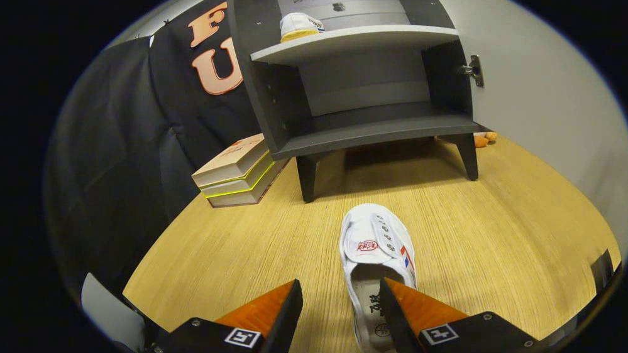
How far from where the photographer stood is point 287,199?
1.364ft

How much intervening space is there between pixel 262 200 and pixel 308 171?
0.499 ft

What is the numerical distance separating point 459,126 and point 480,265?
22.6 centimetres

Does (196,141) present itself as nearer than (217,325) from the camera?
No

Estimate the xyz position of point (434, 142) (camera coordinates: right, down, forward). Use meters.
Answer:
(0.330, -0.117, 0.498)

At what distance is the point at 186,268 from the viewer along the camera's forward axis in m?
0.289

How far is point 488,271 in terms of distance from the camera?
13.9 cm

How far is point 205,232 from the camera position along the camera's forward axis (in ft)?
1.276

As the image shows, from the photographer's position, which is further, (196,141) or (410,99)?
(196,141)

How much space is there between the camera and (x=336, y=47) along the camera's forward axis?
317 millimetres

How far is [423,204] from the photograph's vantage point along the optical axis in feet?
0.930

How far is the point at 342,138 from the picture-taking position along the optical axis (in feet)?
0.981

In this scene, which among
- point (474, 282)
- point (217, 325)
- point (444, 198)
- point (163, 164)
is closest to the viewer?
point (217, 325)

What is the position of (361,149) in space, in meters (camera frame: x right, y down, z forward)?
(0.134, -0.091, 0.573)

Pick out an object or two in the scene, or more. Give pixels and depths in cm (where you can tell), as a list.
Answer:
- wooden table [494,247]: 16.2 cm
- grey shoe cabinet [368,128]: 31.8 cm
- white shoe [376,260]

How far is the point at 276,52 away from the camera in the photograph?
0.258 m

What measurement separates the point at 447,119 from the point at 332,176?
0.278 meters

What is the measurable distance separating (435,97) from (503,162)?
25.2 cm
